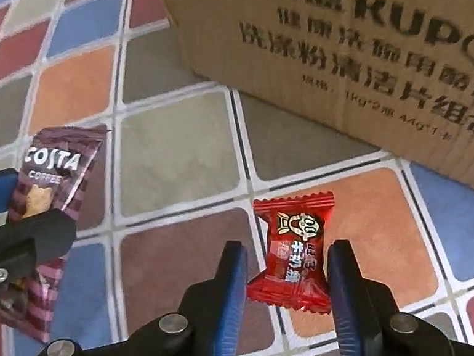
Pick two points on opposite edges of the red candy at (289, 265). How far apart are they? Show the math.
Physical size ~ 3.7 cm
Edges: (288, 309), (293, 196)
Size in pixels = sqrt((293 - 288)**2 + (309 - 196)**2) = 113 px
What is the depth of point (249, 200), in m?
0.18
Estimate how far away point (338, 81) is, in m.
0.16
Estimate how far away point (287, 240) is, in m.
0.11
